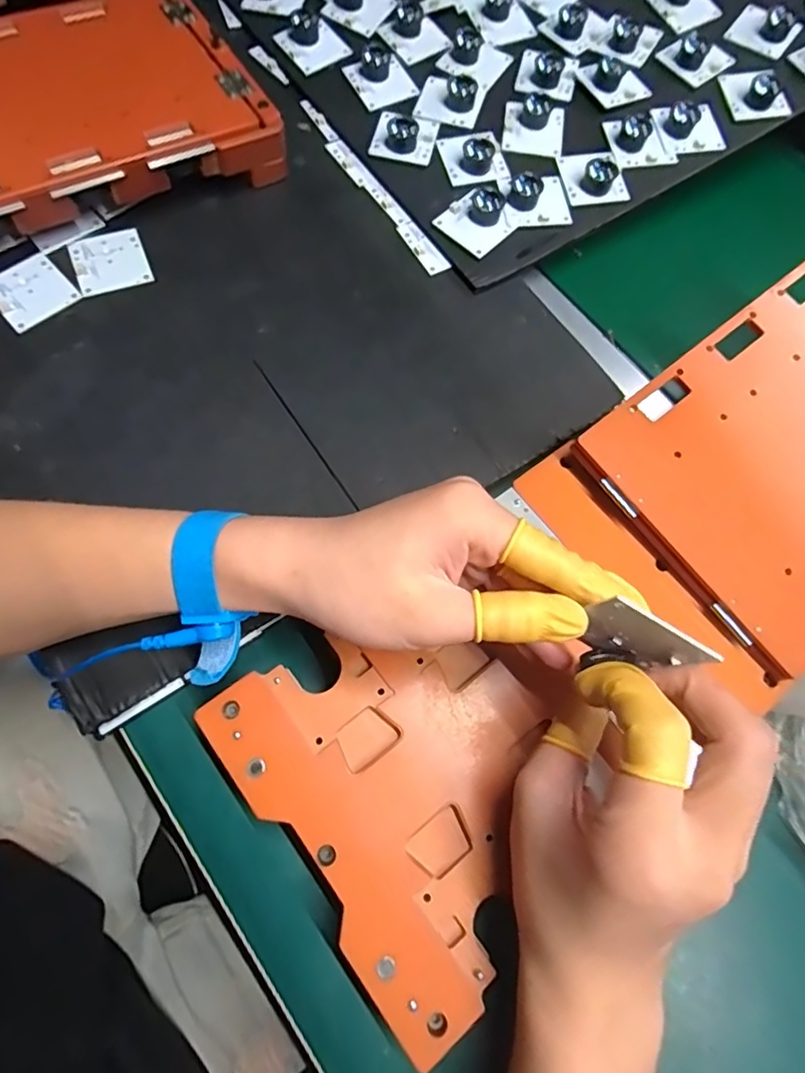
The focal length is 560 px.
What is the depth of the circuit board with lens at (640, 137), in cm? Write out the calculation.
Edges: (629, 114), (650, 167)
True size ≈ 4.2 cm
Size in pixels = √((650 − 629)² + (167 − 114)²) = 57 px
Depth = focal length × true size / size in pixels = 560 × 4.2 / 57 = 41.3 cm
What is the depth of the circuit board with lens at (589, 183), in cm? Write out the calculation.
Edges: (561, 182), (622, 176)
True size ≈ 4.4 cm
Size in pixels = √((622 − 561)² + (182 − 176)²) = 61 px
Depth = focal length × true size / size in pixels = 560 × 4.4 / 61 = 40.4 cm
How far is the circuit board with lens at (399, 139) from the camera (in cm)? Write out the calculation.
Edges: (374, 131), (434, 147)
True size ≈ 4.6 cm
Size in pixels = √((434 − 374)² + (147 − 131)²) = 62 px
Depth = focal length × true size / size in pixels = 560 × 4.6 / 62 = 41.5 cm
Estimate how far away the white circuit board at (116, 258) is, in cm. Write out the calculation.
Edges: (74, 271), (146, 254)
True size ≈ 4.8 cm
Size in pixels = √((146 − 74)² + (271 − 254)²) = 74 px
Depth = focal length × true size / size in pixels = 560 × 4.8 / 74 = 36.3 cm
